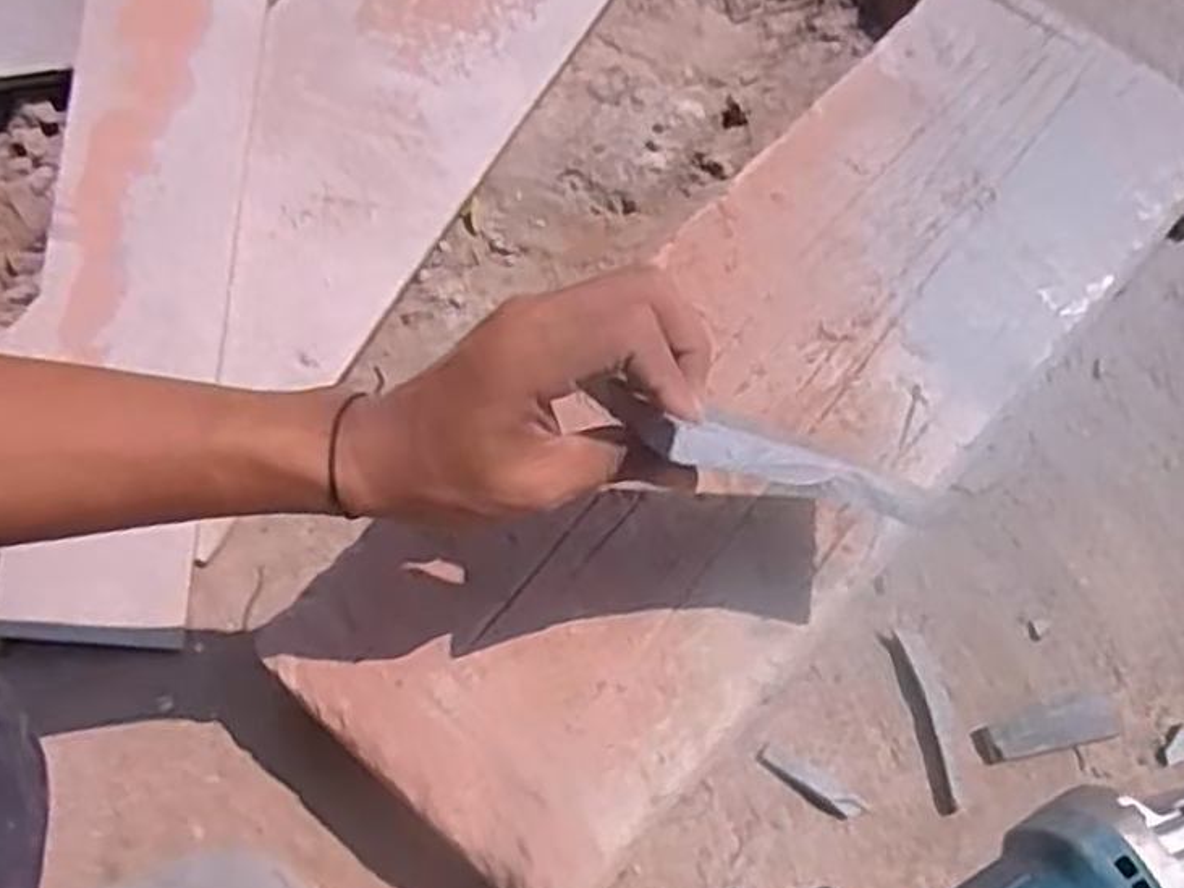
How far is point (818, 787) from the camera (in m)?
0.606
